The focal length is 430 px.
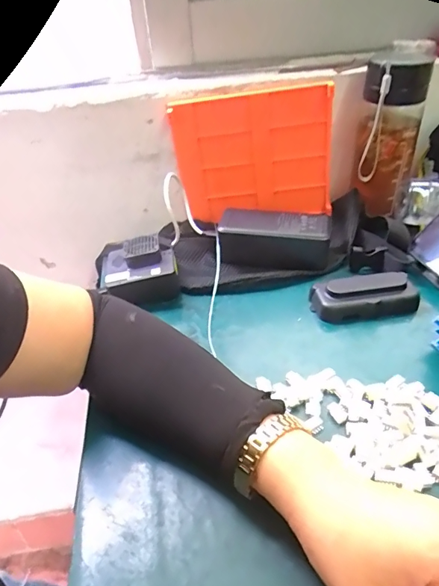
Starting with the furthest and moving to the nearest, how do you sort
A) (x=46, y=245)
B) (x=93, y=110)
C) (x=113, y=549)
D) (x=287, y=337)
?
(x=46, y=245) → (x=93, y=110) → (x=287, y=337) → (x=113, y=549)

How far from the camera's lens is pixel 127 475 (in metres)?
0.324

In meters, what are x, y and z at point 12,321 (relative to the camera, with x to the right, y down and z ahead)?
(-0.133, 0.018, 0.277)

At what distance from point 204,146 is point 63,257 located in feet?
0.803

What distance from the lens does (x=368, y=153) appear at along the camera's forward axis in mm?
545

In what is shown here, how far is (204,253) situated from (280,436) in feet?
1.052

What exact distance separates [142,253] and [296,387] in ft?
0.751

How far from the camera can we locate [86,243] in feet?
1.944

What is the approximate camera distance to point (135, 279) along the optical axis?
0.473m

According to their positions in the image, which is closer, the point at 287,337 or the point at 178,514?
the point at 178,514

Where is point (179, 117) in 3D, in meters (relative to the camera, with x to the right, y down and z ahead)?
(-0.048, -0.212, 0.523)

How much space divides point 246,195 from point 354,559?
46.4cm

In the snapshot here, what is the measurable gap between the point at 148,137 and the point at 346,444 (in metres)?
0.413

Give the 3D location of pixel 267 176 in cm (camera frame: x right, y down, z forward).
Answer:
(6.4, -15.4, 57.2)

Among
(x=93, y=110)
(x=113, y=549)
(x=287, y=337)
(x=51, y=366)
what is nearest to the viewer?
(x=113, y=549)

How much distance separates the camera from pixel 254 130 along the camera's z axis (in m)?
0.533

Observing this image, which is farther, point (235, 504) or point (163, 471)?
point (163, 471)

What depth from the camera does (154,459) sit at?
334mm

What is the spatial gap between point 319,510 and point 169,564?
0.361ft

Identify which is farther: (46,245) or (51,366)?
(46,245)

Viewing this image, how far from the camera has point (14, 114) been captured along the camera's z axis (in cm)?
50.3

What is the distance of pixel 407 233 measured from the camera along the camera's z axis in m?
0.529

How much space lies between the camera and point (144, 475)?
0.324 meters
